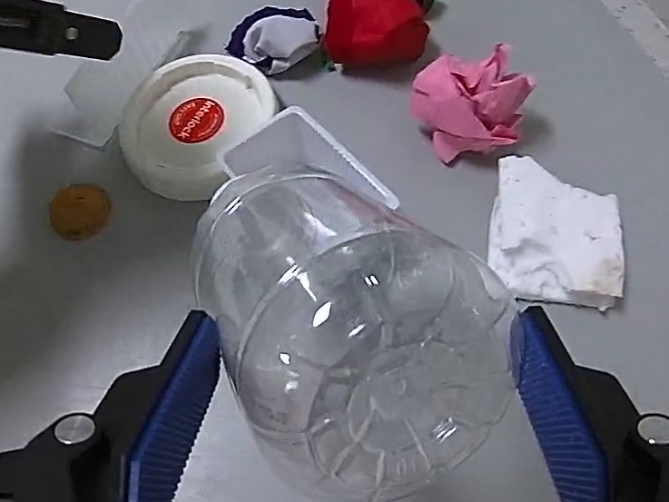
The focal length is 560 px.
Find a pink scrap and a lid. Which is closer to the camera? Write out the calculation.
Pink scrap: pixel (469, 103), depth ≈ 28.2 cm
Lid: pixel (191, 107), depth ≈ 32.2 cm
Depths: 28.2 < 32.2
Closer: pink scrap
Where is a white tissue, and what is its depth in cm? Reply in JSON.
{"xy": [555, 238], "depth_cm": 26.5}
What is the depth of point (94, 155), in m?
0.31
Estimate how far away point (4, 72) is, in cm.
35.1
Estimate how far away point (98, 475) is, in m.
0.07
